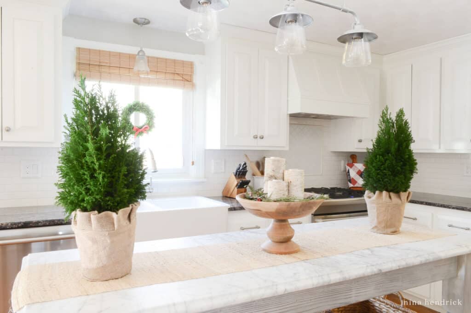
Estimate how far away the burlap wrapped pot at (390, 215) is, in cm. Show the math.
Endpoints: (364, 196), (411, 196)
Physical size ≈ 20.7 cm
Size in the image = 411 − 364 = 47 px
Focal length ≈ 340 px
Depth = focal length × physical size / size in the image = 340 × 20.7 / 47 = 149.7 cm
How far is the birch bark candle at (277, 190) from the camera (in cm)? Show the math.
Endpoints: (267, 189), (288, 189)
Physical size ≈ 7.3 cm
Size in the image = 288 − 267 = 21 px
Depth = focal length × physical size / size in the image = 340 × 7.3 / 21 = 118.2 cm
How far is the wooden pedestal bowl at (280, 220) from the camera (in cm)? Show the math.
Endpoints: (236, 195), (324, 201)
Physical size ≈ 30.4 cm
Size in the image = √((324 − 236)² + (201 − 195)²) = 88 px
Depth = focal length × physical size / size in the image = 340 × 30.4 / 88 = 117.5 cm
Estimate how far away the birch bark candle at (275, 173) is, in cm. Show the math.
Endpoints: (267, 157), (266, 192)
Physical size ≈ 13.2 cm
Size in the image = √((267 − 266)² + (192 − 157)²) = 35 px
Depth = focal length × physical size / size in the image = 340 × 13.2 / 35 = 128.2 cm
